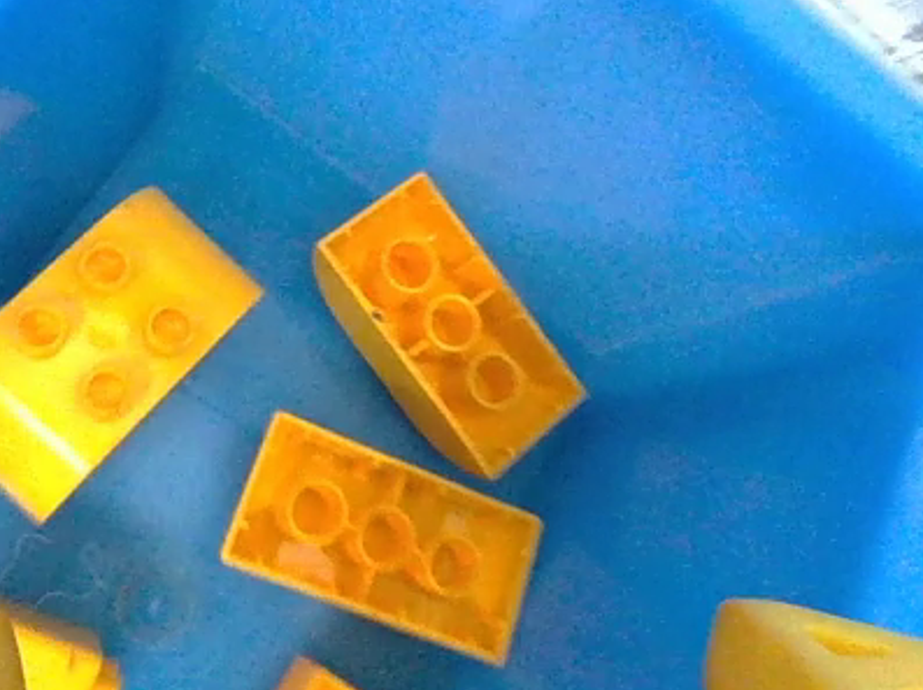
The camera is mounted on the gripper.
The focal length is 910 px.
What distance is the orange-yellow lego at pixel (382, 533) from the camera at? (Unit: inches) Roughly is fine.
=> approximately 8 in
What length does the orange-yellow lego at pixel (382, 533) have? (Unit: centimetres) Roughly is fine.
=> approximately 6 cm
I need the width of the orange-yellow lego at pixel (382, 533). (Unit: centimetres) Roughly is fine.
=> approximately 3 cm
